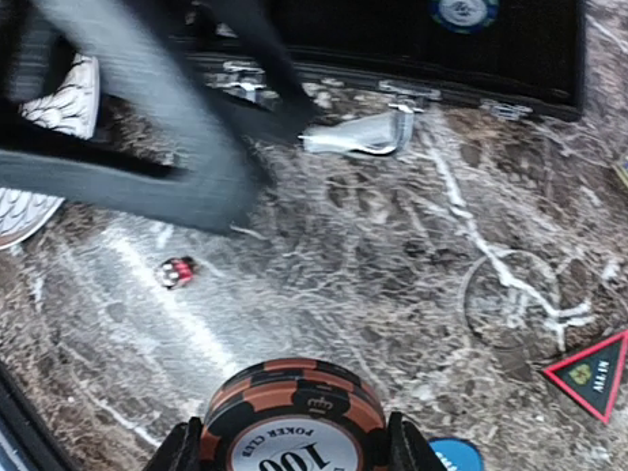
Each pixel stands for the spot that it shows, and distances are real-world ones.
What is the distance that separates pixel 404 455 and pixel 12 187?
0.306ft

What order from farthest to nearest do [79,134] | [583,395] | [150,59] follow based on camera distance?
[79,134]
[583,395]
[150,59]

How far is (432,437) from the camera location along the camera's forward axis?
265mm

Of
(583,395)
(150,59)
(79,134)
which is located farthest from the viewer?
(79,134)

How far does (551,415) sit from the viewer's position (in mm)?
252

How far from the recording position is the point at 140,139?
306mm

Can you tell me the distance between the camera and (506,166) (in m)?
0.261

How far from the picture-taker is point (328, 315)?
279mm

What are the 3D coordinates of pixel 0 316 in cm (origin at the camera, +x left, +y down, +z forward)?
(26.3, 7.2, 32.9)

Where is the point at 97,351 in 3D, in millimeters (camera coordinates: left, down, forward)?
(157, 87, 309)

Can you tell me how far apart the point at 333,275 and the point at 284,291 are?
3.2cm

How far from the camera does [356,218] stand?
0.911ft

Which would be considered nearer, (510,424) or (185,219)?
(185,219)

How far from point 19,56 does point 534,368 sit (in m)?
0.288

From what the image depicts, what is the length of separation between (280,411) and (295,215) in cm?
20.7

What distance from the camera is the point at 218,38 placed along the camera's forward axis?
26.6 cm

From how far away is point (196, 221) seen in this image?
0.288ft

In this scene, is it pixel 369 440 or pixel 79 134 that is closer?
pixel 369 440

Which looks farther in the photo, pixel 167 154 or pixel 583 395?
pixel 167 154

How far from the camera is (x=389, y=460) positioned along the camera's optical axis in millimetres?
89

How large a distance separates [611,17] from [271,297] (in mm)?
295

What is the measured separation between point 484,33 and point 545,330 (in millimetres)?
180

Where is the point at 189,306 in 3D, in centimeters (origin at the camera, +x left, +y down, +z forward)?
(8.1, 4.7, 29.6)
